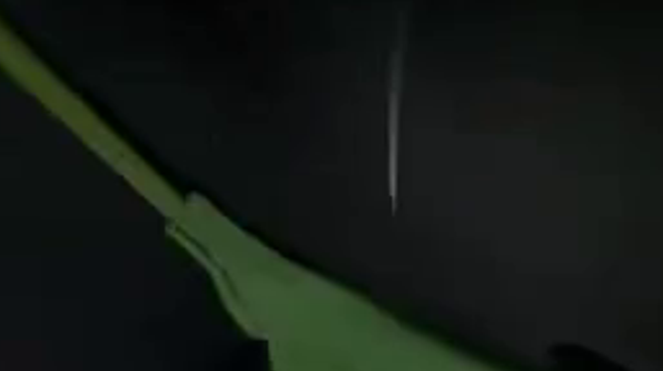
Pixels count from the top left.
the point at (89, 235) observed depth (cm) = 15.5
distance between the point at (473, 328) and the point at (150, 351) (cm) = 6.6
real distance the point at (37, 215) to the point at (659, 292) (cm) = 12.0
3D distance between the point at (89, 235) and the point at (628, 325) (cm) = 10.8
